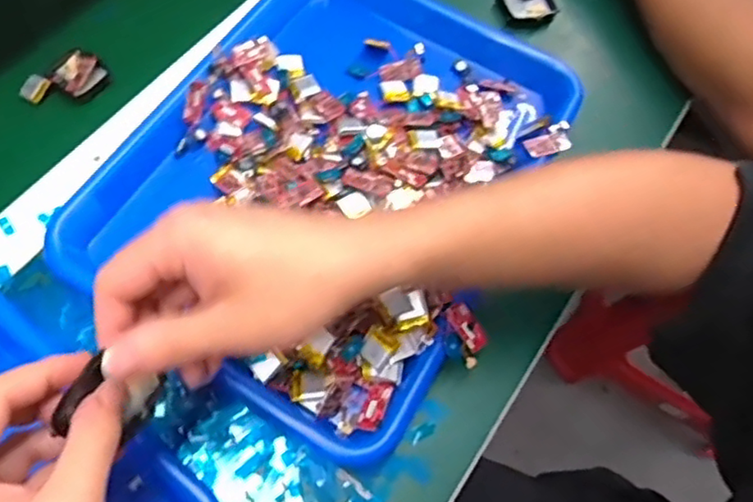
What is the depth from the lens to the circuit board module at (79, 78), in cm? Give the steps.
Edge pixels: (97, 55), (61, 92)
Actual size across the line of sight: about 4.0 cm
Size in the image = sqrt((97 - 61)^2 + (92 - 55)^2) = 52 px
Focal length: about 620 px
Depth = focal length * actual size / size in the image = 620 * 4.0 / 52 = 47.7 cm
